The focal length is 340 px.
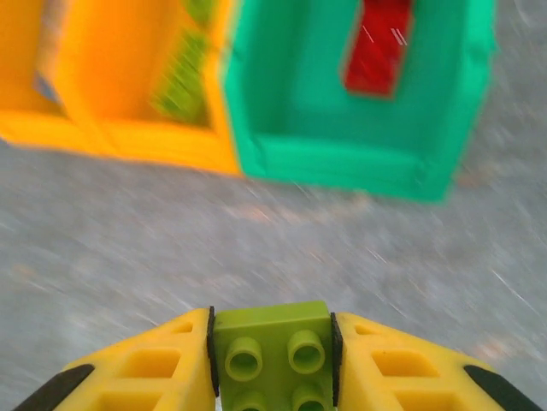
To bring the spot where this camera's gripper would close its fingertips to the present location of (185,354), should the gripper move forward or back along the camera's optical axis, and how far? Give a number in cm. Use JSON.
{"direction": "back", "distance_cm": 2.5}

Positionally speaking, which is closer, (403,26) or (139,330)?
(403,26)

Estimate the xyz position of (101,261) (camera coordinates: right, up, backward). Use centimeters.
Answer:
(-14.9, -5.0, -28.1)

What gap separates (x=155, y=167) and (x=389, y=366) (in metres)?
0.248

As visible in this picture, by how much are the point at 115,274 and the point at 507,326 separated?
27.7 centimetres

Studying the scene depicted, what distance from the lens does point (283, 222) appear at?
234 mm

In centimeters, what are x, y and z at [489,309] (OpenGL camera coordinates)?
(12.1, -6.1, -18.8)

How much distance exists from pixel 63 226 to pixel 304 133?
0.766 feet

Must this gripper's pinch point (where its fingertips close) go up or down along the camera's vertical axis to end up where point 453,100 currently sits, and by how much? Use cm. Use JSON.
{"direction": "up", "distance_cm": 7.9}

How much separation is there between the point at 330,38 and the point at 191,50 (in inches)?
4.03

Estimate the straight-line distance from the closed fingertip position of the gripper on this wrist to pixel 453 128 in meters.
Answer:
0.116

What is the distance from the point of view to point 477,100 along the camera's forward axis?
5.38 inches

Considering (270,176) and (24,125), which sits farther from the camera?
(24,125)

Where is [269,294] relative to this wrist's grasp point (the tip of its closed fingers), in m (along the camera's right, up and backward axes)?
(-0.005, -0.028, -0.137)

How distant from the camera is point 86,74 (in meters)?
0.224

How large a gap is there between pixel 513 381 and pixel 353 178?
0.140m

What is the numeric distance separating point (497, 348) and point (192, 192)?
22.2cm

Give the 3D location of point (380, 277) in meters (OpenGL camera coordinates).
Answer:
(0.065, -0.047, -0.209)

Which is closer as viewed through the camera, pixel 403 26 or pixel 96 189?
pixel 403 26

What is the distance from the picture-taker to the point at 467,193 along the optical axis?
7.85 inches

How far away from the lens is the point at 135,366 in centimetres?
6.7

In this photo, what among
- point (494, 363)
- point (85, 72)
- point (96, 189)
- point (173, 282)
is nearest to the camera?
point (494, 363)

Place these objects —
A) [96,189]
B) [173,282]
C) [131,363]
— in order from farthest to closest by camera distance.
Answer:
1. [96,189]
2. [173,282]
3. [131,363]

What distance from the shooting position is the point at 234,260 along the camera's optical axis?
24.2 cm

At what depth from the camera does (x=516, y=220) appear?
0.190 metres

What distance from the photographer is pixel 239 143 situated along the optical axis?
0.653 ft

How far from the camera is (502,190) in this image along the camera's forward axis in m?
0.194
